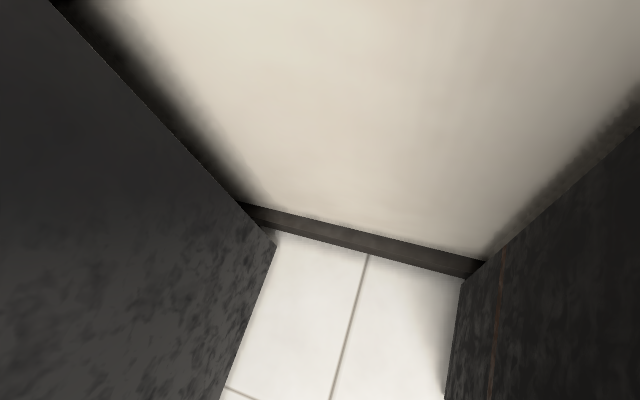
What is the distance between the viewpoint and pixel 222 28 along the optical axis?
1.279 feet

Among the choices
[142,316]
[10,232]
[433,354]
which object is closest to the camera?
[10,232]

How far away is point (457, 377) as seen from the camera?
25.90 inches

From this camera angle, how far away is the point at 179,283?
547mm

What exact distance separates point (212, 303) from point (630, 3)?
0.713 meters

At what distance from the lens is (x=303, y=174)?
0.685m

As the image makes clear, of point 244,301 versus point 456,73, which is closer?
point 456,73

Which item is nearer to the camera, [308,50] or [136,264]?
[308,50]

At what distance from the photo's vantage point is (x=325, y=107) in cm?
46.3

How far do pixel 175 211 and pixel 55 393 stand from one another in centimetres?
25.5

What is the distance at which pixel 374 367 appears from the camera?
0.807 metres

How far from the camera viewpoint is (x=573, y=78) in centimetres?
30.8

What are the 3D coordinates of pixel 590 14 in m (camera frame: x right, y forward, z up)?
(0.214, 0.256, 0.147)

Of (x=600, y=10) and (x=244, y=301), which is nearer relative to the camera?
(x=600, y=10)

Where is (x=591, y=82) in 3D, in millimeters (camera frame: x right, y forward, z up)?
(256, 306, 111)

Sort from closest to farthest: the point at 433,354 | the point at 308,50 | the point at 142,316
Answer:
the point at 308,50 → the point at 142,316 → the point at 433,354

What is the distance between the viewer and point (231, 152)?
0.699 m

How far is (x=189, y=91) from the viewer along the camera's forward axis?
53.6 centimetres

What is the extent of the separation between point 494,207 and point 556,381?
31.9 centimetres

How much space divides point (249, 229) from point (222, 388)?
401mm

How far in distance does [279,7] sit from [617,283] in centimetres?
38.8

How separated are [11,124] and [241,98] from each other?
0.932 feet

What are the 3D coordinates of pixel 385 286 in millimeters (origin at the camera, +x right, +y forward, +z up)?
(179, 886, -236)
